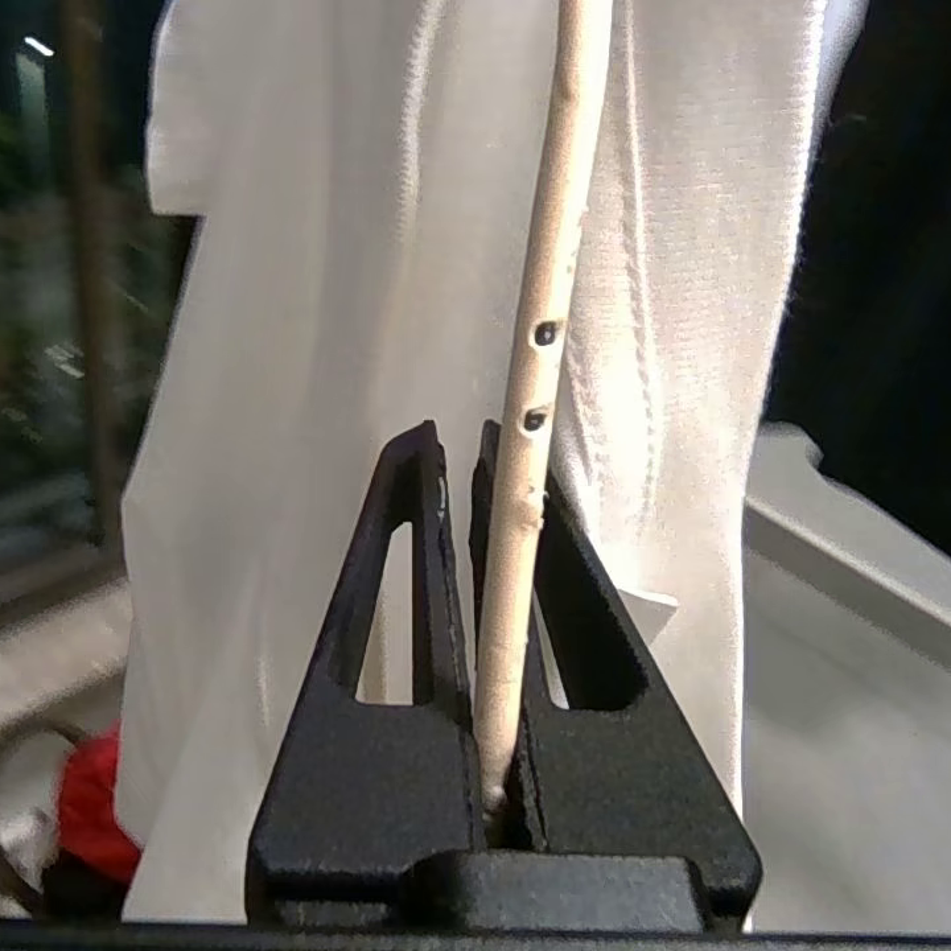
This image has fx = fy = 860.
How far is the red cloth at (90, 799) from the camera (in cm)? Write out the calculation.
Real size ≈ 9.8 cm
Edge pixels: (81, 745), (104, 875)
Size in pixels = √((104 - 81)² + (875 - 745)²) = 132 px
Distance = focal length × real size / size in pixels = 860 × 9.8 / 132 = 63.8 cm
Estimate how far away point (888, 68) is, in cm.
61.9
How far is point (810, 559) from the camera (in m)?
1.466
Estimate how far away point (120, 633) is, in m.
0.836
